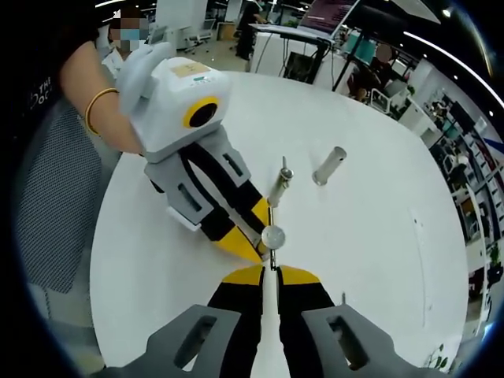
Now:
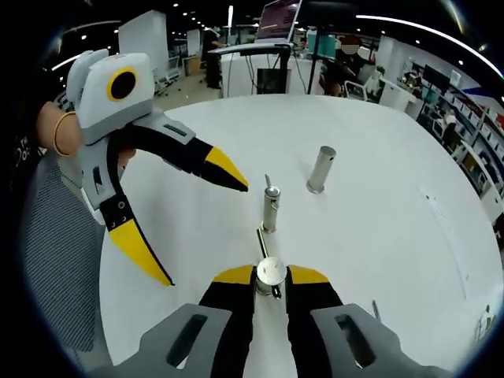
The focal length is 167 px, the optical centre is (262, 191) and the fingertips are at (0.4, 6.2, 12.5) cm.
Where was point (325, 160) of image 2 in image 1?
[335, 158]
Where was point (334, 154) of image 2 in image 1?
[344, 156]
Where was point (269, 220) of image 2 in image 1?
[275, 197]
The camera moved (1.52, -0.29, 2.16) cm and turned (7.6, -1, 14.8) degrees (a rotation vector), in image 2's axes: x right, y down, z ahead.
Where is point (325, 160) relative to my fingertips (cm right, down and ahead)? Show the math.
Match in image 1: (335, 158)
Lens distortion: small
Without the rotation = (335, 158) rotated by (-7.6, 1, -14.8) degrees = (329, 163)
Shift in x = 329 − 325 = 4 px, too small to triangulate
Estimated depth ≈ 17.8 cm
Right of the camera ≈ 7.1 cm
Down from the camera ≈ -3.6 cm
Offset = (right, down, depth) − fingertips = (7.1, -3.6, 17.8) − (0.4, 6.2, 12.5) = (6.7, -9.8, 5.3) cm
Would the fingertips close on that exact spot? no
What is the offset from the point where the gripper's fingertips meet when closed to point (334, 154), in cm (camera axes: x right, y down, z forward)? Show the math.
Match in image 1: (344, 156)
Lens distortion: small
Without the rotation = (344, 156) rotated by (-7.6, 1, -14.8) degrees = (337, 159)
Shift in y = 159 − 154 = 5 px, too small to triangulate
Estimated depth ≈ 17.1 cm
Right of the camera ≈ 8.0 cm
Down from the camera ≈ -4.1 cm
Offset = (right, down, depth) − fingertips = (8.0, -4.1, 17.1) − (0.4, 6.2, 12.5) = (7.6, -10.3, 4.6) cm
Would the fingertips close on that exact spot? no
